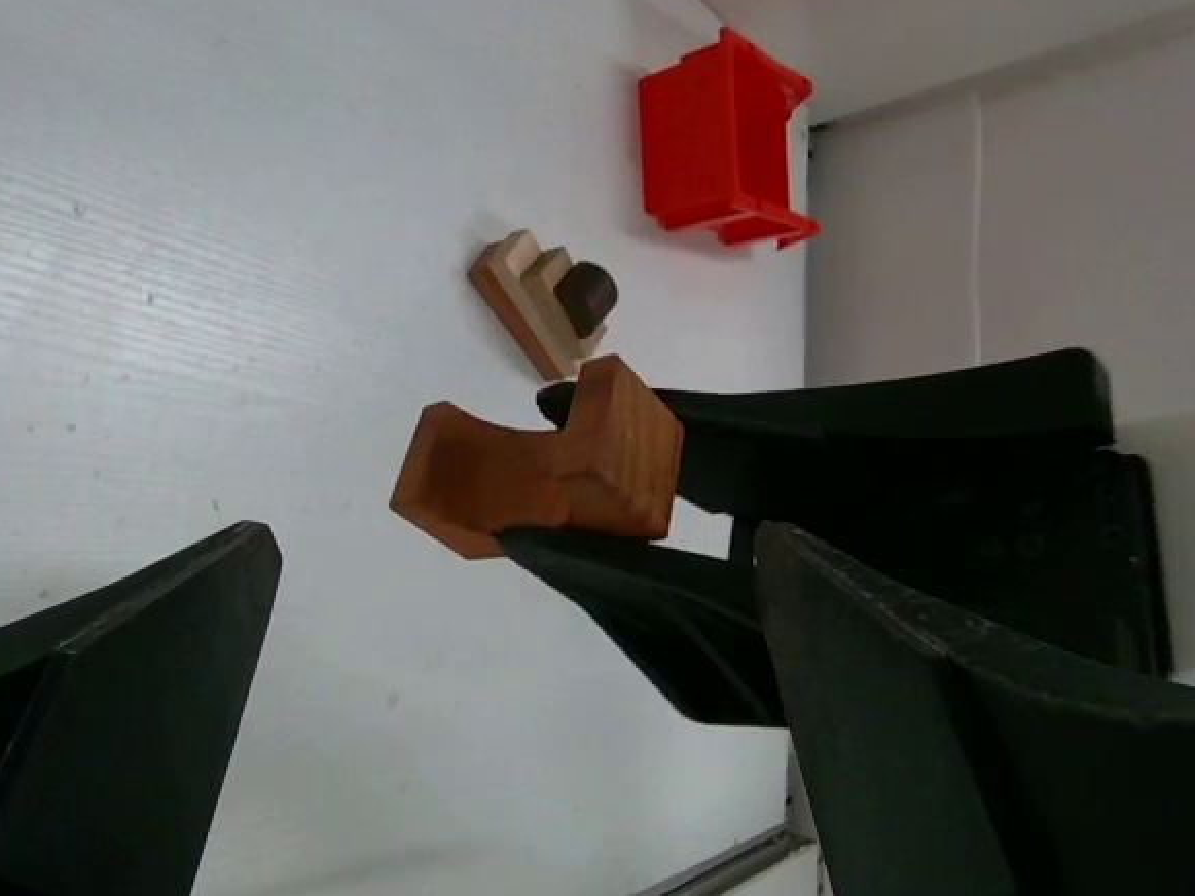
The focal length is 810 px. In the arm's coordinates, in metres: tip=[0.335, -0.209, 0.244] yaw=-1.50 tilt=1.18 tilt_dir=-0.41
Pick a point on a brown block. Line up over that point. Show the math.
Brown block: pixel (476, 479)
Going straight down, the gripper lands at: (73, 525)
Error right in the image ≈ 0.019 m
Error up in the image ≈ 0.012 m
Image right, in the arm's axes = (cos(yaw), sin(yaw)) = (cos(-1.50), sin(-1.50)) = (0.071, -0.997)
Image up, in the arm's axes = (-sin(yaw), cos(yaw)) = (0.997, 0.071)
Move = error right · image right + error up · image up = 0.019 · (0.071, -0.997) + 0.012 · (0.997, 0.071) = (0.013, -0.018) m
Goal = tip + move = (0.335, -0.209) + (0.013, -0.018) = (0.348, -0.227) m
Length of the move = √(0.013² + (-0.018)²) = 0.022 m
Lined up before the move (within 0.02 m)? 0.022 ≥ 0.02, so no
